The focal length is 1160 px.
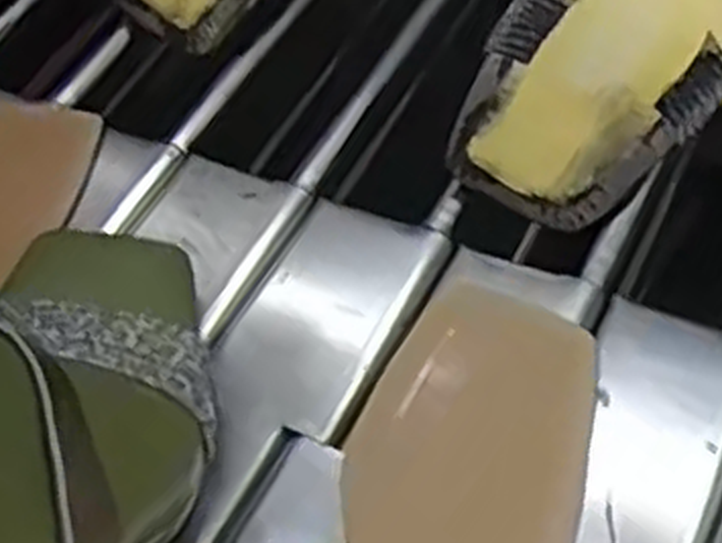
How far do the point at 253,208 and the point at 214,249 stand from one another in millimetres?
27

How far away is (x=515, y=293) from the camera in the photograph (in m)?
0.42

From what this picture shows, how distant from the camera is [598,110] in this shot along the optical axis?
0.43 m

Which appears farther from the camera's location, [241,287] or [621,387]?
[241,287]

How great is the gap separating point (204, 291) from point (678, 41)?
0.670ft

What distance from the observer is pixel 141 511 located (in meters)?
0.36

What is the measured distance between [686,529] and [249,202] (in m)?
0.22

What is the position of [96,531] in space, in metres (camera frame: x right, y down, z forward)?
(-0.071, 0.069, 0.327)

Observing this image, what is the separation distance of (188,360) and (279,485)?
0.05 meters

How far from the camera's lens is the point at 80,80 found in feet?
1.80

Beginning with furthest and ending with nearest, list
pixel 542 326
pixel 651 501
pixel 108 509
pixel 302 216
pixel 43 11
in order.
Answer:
pixel 43 11 → pixel 302 216 → pixel 542 326 → pixel 651 501 → pixel 108 509

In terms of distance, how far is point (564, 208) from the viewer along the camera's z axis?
1.471 feet

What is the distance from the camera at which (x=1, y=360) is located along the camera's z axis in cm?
30.3

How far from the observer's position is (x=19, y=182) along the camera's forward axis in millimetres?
568

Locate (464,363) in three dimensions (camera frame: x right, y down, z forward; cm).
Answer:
(3.7, 3.3, 41.9)

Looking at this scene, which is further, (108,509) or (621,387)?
(621,387)

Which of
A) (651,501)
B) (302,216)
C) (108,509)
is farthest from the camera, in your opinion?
(302,216)

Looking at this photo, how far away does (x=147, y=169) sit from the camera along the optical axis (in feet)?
1.64

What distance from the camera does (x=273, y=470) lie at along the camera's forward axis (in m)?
0.41

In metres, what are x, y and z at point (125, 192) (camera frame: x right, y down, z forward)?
(-0.098, -0.034, 0.493)

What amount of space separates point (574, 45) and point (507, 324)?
11.0cm

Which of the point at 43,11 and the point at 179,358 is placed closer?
the point at 179,358

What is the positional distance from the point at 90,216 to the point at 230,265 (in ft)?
0.22
